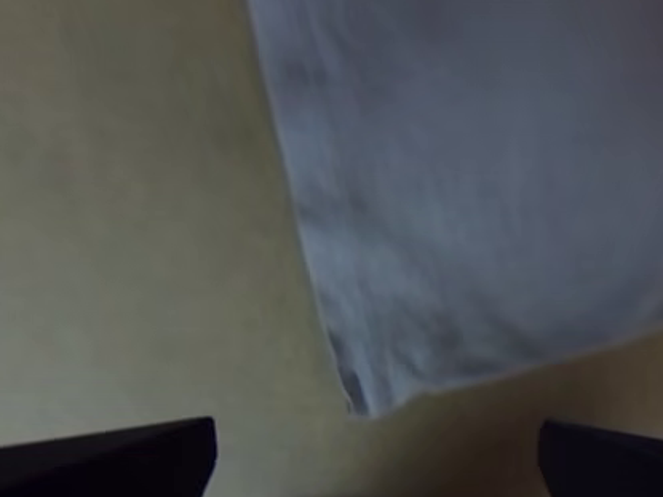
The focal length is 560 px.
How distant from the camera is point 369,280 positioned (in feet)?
0.640

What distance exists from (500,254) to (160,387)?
139 millimetres

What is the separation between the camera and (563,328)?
200 millimetres

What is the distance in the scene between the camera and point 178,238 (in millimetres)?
191

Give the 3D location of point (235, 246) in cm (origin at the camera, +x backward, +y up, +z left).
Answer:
(-19.2, 0.1, 3.4)

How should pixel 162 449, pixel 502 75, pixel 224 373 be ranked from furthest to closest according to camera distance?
pixel 224 373 > pixel 502 75 > pixel 162 449

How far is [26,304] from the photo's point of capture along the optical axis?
0.642 feet

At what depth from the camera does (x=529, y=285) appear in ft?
0.643

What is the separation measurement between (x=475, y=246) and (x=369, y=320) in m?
0.046

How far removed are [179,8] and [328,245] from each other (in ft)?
0.323

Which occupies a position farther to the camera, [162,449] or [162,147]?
[162,147]

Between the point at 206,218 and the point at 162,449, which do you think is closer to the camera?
the point at 162,449

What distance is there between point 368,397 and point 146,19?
0.161 m

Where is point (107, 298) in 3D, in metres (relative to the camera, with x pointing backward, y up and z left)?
(-0.196, -0.017, 0.084)

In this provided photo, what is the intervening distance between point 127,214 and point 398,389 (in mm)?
120

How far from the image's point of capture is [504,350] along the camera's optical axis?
0.202 meters

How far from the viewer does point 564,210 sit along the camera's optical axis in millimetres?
189

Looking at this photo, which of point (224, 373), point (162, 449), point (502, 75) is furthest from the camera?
point (224, 373)

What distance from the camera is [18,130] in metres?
0.180

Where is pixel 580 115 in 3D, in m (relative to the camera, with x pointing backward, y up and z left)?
(-0.181, 0.049, -0.088)

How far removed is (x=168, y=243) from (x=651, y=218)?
0.182 meters

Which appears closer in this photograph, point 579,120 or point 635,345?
point 579,120

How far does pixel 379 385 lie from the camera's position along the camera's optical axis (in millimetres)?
205
